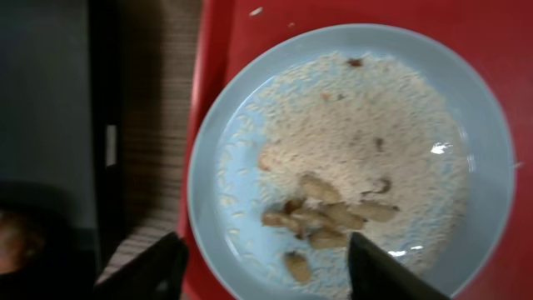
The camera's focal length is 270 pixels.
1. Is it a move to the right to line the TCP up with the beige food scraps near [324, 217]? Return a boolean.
True
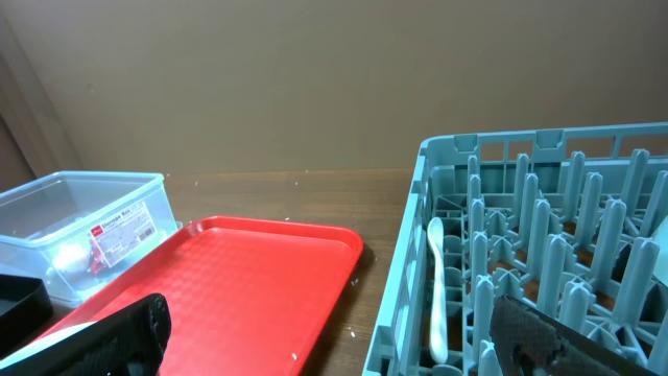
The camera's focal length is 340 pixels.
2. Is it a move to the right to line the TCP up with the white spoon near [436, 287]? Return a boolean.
True
